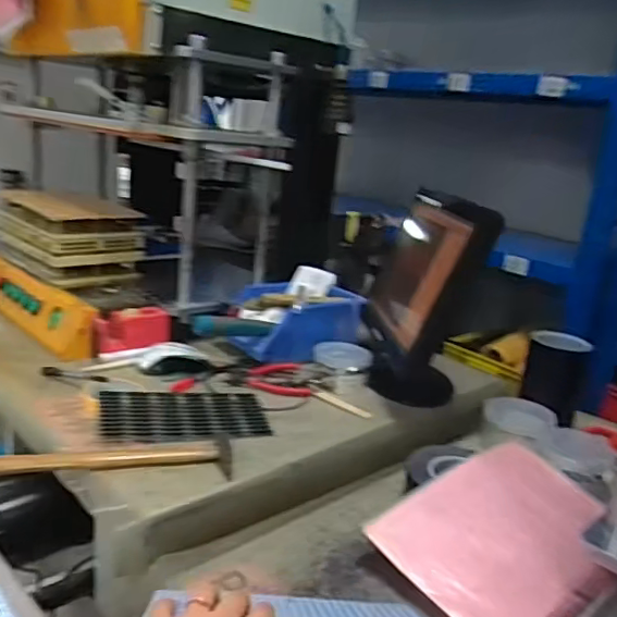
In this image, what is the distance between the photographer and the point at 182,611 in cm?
45.5

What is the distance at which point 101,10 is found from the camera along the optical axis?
41.48 inches

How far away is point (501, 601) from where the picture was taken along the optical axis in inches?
22.85

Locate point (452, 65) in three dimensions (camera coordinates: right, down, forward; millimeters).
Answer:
(481, -813, 2117)

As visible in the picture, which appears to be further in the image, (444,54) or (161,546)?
(444,54)

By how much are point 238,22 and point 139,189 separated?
0.704 metres

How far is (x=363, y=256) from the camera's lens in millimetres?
1568

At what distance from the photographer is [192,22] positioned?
1.025 metres

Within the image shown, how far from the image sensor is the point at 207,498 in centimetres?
70.9

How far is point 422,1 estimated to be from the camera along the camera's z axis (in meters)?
2.063

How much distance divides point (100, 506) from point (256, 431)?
10.45 inches

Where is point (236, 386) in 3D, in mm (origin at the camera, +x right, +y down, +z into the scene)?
(-117, 128, 1009)

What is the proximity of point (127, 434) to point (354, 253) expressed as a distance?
87.8 cm

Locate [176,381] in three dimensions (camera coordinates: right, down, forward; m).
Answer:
(-0.215, 0.119, 1.008)

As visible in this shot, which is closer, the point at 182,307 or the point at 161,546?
the point at 161,546

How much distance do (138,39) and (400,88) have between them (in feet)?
4.301

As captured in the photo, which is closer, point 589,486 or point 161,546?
point 161,546

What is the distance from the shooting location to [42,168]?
1.586 meters

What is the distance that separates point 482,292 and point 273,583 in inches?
59.44

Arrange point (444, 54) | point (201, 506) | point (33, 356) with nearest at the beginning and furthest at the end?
point (201, 506), point (33, 356), point (444, 54)

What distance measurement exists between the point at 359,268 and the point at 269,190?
0.426 meters

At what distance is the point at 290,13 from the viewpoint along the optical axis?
45.49 inches

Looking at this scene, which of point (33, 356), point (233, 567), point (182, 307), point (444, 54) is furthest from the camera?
point (444, 54)
